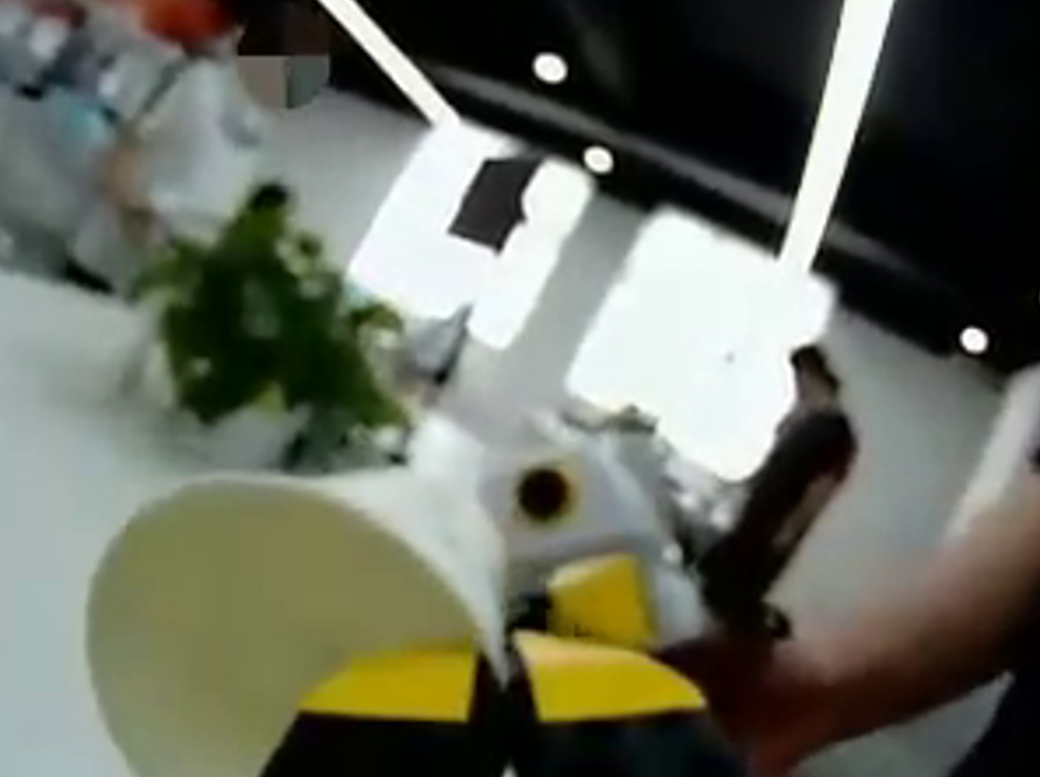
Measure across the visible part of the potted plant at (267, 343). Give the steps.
True span: about 25.6 cm
Opposite edges: (174, 399), (352, 293)
Apparent span = sqrt((352 - 174)^2 + (399 - 293)^2) = 207 px
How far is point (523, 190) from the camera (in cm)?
236.7
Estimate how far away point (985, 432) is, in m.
4.605
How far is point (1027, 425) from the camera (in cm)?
401.8
